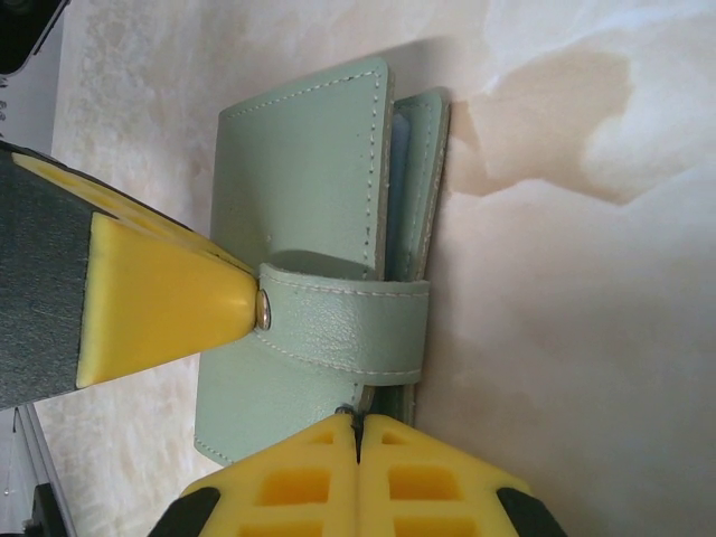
Q1. How much is the distance from point (461, 90) to point (133, 178)?
A. 0.38 metres B. 0.13 metres C. 0.07 metres D. 0.22 metres
A1. D. 0.22 metres

Q2. If I drew a straight line from point (696, 404) to point (74, 480), how long would it be?
A. 0.39 metres B. 0.82 metres
A2. A. 0.39 metres

Q3. Which is nearer to us in this shot, point (133, 178) or point (547, 316)?
A. point (547, 316) B. point (133, 178)
A3. A. point (547, 316)

Q4. Which is nearest the camera out of point (696, 404) and point (231, 403)?
A. point (231, 403) B. point (696, 404)
A4. B. point (696, 404)

Q5. How far away from the viewer does point (274, 48) sit?
A. 0.15 metres B. 0.09 metres
A5. A. 0.15 metres

Q6. What's the as-the-crow-flies distance from point (274, 48) to point (231, 403)?
A. 0.18 metres B. 0.12 metres
A6. B. 0.12 metres

Q7. Determine whether point (461, 90) is located at a distance greater than 0.055 metres from the camera.
A. No B. Yes
A7. B. Yes

